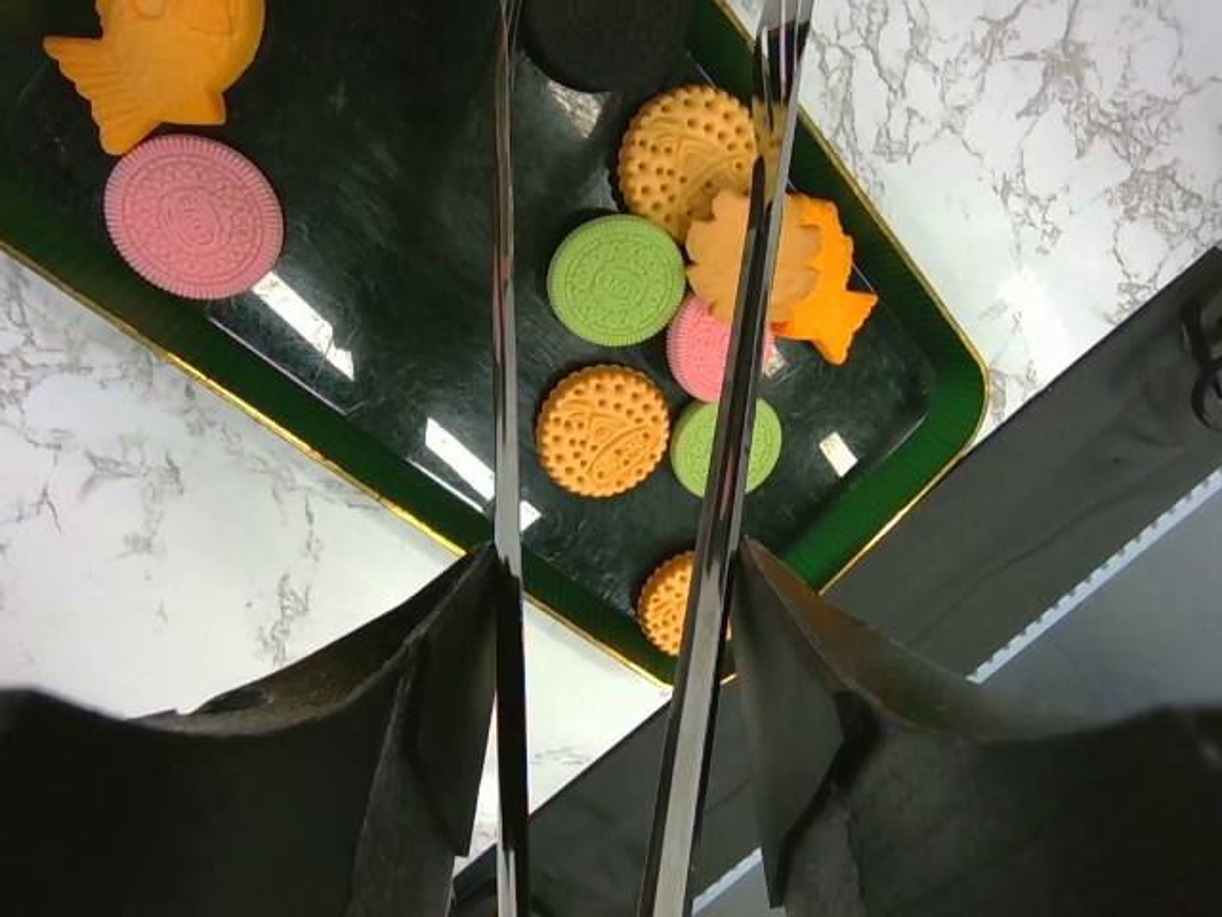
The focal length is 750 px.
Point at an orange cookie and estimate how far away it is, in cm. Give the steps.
Pixel: (604, 421)
Edges: (537, 430), (669, 430)
Size in pixels = 669 − 537 = 132 px
Actual size ≈ 4.7 cm
Distance = focal length × actual size / size in pixels = 750 × 4.7 / 132 = 26.7 cm
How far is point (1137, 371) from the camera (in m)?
0.341
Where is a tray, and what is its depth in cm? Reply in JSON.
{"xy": [358, 352], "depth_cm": 24.3}
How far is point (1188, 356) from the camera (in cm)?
34.6
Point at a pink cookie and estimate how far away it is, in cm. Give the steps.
Pixel: (193, 211)
Edges: (138, 272), (249, 161)
Size in pixels = √((249 − 138)² + (272 − 161)²) = 157 px
Actual size ≈ 4.5 cm
Distance = focal length × actual size / size in pixels = 750 × 4.5 / 157 = 21.5 cm
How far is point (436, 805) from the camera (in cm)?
9.4
